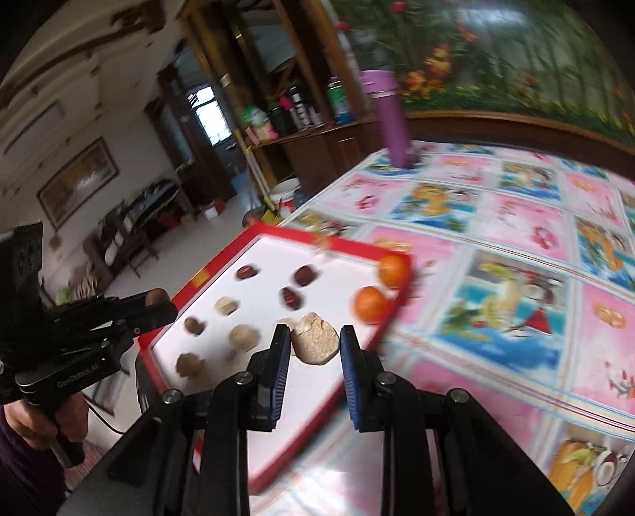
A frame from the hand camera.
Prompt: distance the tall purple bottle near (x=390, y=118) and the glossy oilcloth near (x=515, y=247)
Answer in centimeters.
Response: 34.0cm

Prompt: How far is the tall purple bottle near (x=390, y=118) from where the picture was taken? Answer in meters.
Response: 0.399m

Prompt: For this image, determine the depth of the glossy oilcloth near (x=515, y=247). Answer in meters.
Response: 0.209m

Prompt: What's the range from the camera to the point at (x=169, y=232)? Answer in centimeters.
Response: 351.0cm

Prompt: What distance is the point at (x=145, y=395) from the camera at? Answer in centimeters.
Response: 22.5cm

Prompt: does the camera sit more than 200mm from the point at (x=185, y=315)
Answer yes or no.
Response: yes

